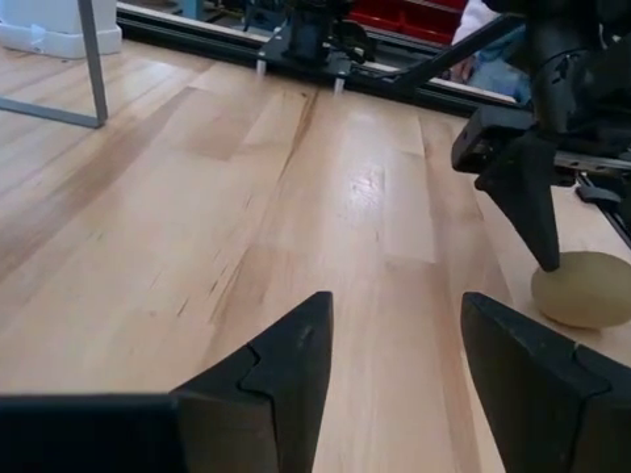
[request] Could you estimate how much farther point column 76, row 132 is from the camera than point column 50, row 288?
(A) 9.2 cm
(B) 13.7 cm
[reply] B
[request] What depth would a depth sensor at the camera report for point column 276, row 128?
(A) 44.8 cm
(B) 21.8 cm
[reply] A
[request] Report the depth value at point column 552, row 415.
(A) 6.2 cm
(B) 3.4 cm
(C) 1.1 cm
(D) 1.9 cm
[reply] A
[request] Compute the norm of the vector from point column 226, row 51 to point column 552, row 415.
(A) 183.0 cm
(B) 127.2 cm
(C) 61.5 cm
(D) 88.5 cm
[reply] C
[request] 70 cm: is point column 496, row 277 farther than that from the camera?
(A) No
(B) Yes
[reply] A
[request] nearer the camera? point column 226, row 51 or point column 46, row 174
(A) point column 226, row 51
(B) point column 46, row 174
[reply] B
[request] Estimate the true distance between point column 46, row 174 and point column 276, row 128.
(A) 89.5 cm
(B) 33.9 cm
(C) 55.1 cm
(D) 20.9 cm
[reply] D
